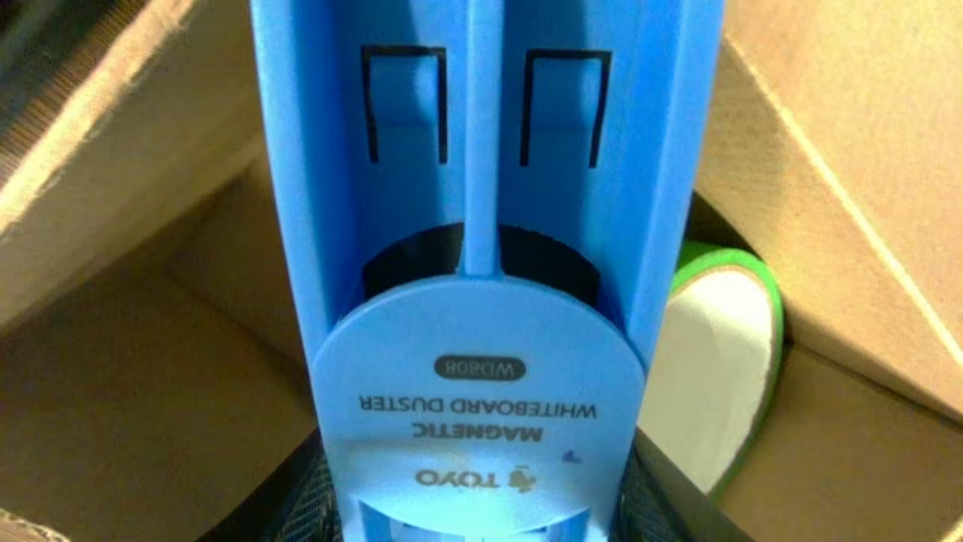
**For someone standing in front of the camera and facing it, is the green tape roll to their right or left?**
Left

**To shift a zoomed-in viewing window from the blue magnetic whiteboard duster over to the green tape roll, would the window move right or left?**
Right

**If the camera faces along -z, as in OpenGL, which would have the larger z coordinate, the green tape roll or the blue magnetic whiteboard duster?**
The blue magnetic whiteboard duster

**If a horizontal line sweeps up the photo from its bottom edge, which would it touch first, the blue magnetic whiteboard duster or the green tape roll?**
The green tape roll

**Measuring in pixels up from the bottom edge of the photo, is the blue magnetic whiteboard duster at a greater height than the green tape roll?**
Yes

